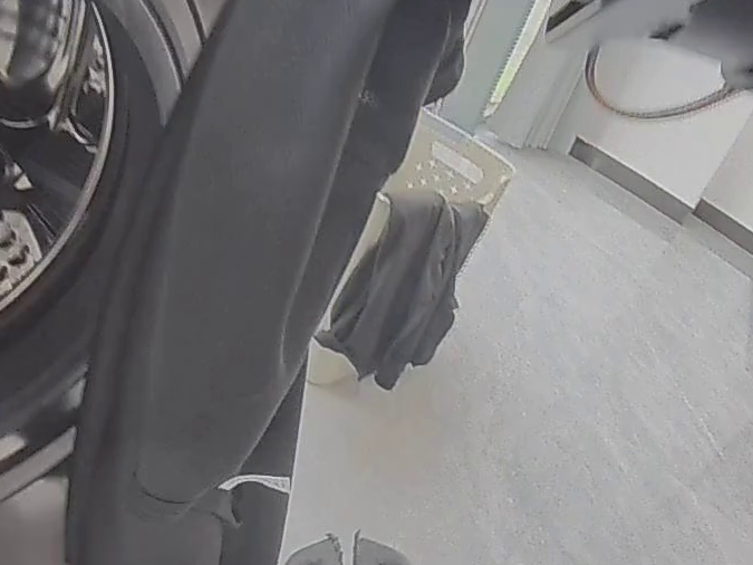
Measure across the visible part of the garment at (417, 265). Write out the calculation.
True size ≈ 25.0 cm
Opposite edges: (361, 376), (451, 201)
Size in the image = √((451 - 361)² + (376 - 201)²) = 197 px
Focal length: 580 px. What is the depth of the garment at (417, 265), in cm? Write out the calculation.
Distance = focal length · true size / size in the image = 580 · 25.0 / 197 = 73.6 cm
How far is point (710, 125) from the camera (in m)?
1.982
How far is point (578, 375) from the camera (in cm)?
111.0
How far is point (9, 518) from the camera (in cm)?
36.8
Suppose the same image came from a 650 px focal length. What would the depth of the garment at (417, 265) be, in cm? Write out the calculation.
Distance = focal length · true size / size in the image = 650 · 25.0 / 197 = 82.5 cm
